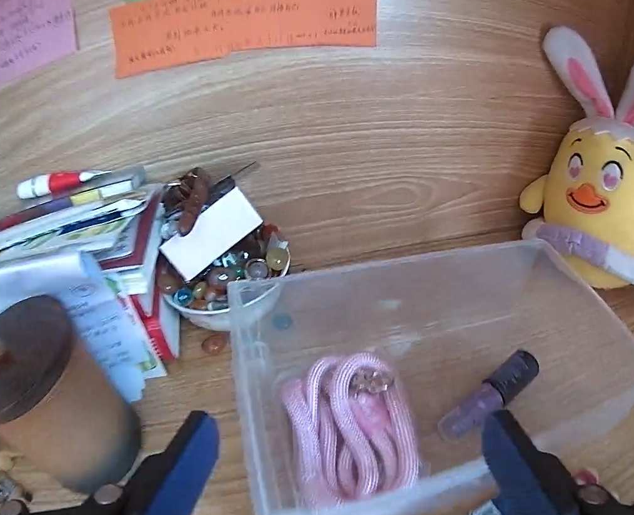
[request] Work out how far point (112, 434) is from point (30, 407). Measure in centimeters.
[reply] 6.9 cm.
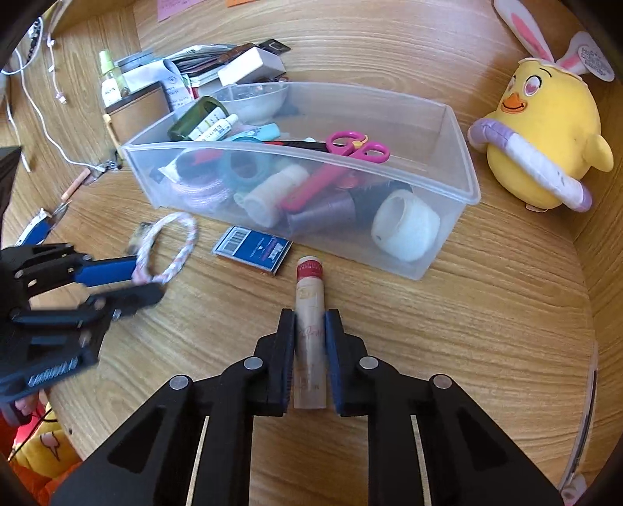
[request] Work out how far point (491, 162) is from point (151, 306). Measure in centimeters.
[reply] 34.1 cm.
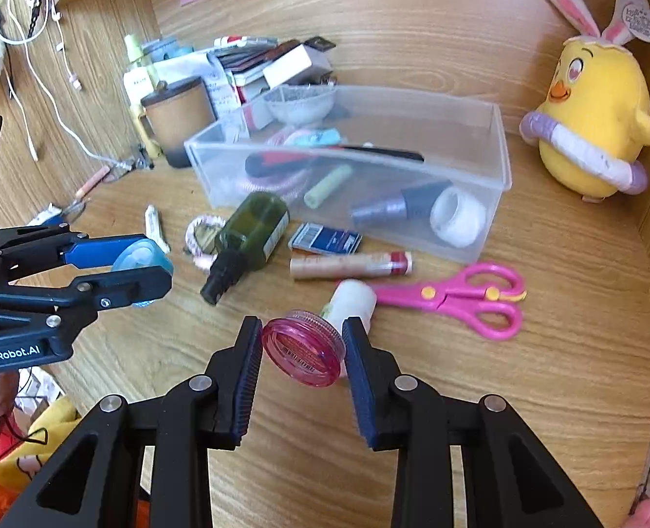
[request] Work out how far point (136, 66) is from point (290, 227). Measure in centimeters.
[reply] 35.5 cm.
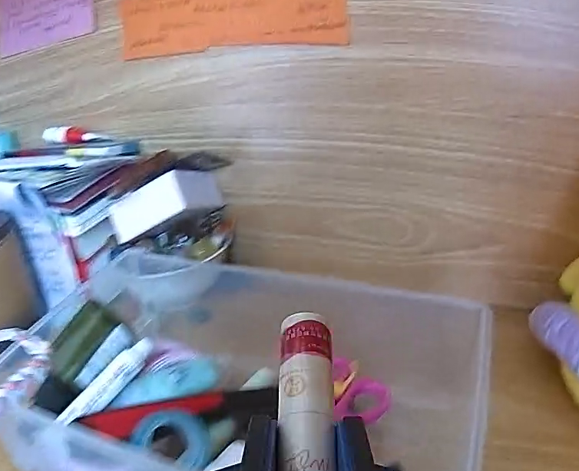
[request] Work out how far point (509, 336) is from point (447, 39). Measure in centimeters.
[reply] 23.5 cm.
